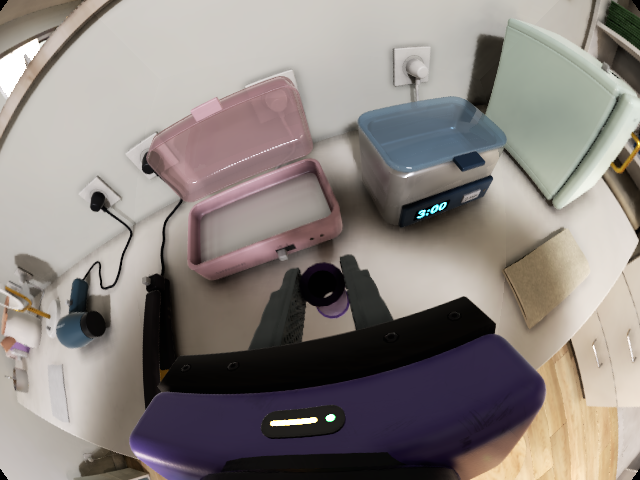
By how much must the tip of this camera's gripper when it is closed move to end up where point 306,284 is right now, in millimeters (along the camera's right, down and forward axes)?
(-12, 3, -21)

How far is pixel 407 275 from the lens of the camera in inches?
12.10

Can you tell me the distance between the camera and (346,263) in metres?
0.161

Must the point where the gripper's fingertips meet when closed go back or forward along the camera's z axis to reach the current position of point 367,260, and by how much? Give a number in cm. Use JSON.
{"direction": "forward", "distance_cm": 14.5}

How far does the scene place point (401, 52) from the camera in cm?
31.7

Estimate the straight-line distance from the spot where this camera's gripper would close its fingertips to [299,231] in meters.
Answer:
0.133

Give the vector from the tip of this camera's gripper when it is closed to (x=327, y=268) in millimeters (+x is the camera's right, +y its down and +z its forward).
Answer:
(3, -8, -18)

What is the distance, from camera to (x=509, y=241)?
11.58 inches

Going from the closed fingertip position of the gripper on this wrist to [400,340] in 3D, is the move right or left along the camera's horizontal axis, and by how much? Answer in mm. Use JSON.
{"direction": "right", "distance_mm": 20}

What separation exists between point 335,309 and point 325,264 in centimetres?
4.1

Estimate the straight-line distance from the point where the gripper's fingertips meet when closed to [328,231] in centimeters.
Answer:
15.0

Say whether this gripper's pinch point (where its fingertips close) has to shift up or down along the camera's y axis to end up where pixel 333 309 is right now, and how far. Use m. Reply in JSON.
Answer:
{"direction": "down", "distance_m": 0.026}

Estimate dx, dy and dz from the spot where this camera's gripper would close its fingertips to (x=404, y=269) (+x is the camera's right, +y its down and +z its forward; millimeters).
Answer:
(115, 13, 128)

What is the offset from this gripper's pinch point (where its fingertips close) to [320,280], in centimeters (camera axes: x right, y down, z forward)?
(-0.2, 0.4, -0.1)

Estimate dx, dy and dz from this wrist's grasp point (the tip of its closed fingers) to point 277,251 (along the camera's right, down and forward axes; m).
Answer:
(-0.062, -0.012, 0.146)

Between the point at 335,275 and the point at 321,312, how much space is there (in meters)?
0.063

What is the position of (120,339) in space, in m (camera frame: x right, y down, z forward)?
(-0.409, 0.204, 0.334)

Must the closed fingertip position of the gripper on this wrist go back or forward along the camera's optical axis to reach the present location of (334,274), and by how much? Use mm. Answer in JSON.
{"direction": "back", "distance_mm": 21}

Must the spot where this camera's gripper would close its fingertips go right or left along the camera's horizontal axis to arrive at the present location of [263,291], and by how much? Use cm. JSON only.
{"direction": "left", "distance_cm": 8.5}

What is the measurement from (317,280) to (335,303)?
0.024 metres
